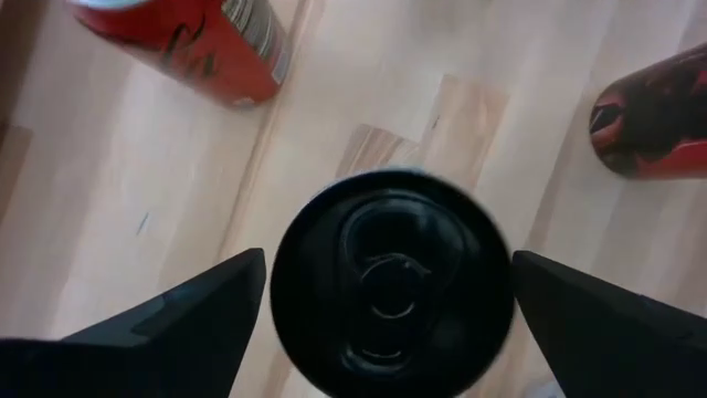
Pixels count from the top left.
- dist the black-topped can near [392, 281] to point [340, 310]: 1.6cm.
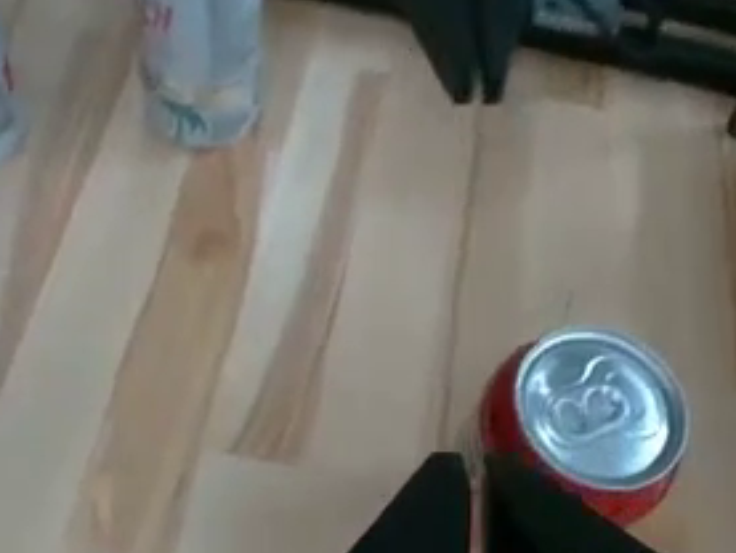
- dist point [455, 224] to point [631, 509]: 21.8cm.
